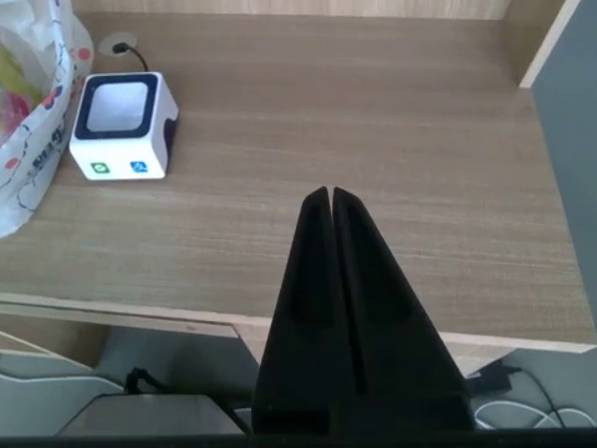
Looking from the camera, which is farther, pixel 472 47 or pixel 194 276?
pixel 472 47

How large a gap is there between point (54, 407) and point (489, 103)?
1.120 m

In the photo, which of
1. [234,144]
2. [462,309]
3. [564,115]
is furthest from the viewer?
[564,115]

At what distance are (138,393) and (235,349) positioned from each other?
248mm

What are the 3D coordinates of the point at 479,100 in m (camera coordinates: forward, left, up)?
(0.516, -0.230, 0.157)

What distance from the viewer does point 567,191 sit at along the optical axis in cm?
132.1

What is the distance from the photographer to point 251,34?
58.9cm

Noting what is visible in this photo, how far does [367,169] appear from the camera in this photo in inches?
18.23

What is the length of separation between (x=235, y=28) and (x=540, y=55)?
1.338 feet

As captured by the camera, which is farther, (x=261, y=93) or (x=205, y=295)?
(x=261, y=93)

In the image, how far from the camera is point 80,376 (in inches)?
39.64

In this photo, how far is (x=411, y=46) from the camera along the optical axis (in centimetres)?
57.4

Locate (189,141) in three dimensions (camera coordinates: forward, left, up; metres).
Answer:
(0.486, 0.130, 0.099)

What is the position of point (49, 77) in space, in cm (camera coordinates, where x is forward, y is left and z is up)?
(53.1, 33.0, 19.3)

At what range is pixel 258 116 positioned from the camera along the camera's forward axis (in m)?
0.505

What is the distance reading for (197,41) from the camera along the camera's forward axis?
1.913 feet

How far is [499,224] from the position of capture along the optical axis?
42.8 centimetres

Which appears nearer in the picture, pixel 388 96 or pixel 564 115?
pixel 388 96

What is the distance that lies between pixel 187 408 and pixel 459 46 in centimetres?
89.0

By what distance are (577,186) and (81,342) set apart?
1.560 meters

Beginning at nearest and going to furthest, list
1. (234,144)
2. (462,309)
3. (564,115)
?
(462,309) → (234,144) → (564,115)

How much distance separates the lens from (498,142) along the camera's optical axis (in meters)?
0.482

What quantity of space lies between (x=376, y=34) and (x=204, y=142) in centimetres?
30.4
